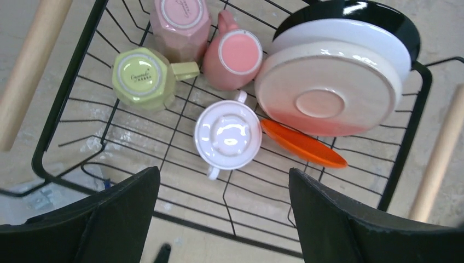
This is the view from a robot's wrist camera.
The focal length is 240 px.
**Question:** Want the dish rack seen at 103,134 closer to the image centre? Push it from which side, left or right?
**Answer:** left

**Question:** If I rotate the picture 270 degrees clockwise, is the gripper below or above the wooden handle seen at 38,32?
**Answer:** above

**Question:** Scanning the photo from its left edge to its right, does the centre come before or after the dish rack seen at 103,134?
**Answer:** after

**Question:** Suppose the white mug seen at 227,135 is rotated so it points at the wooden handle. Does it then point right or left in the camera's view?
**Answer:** left

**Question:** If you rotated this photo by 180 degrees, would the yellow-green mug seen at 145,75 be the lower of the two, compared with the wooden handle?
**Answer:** no

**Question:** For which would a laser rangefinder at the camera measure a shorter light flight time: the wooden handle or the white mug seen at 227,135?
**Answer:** the wooden handle

